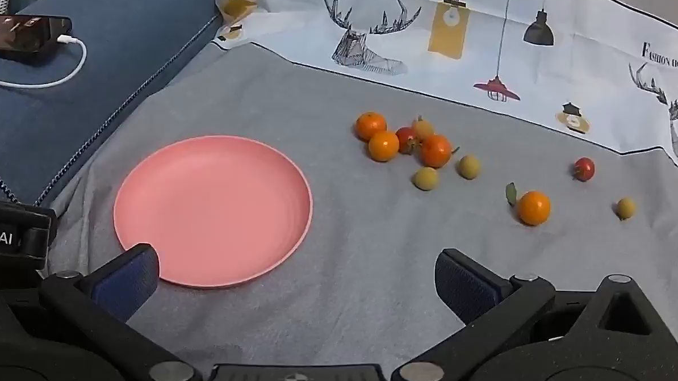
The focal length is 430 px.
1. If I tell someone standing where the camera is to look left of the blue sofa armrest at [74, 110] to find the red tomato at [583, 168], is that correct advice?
no
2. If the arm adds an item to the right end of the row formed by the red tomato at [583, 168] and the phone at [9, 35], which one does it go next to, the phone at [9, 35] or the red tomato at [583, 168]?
the red tomato
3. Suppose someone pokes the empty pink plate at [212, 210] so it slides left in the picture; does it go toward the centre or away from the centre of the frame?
away from the centre
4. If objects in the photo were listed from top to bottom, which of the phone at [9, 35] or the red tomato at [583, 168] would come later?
the red tomato
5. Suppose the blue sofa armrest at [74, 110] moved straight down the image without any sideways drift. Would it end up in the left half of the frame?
yes
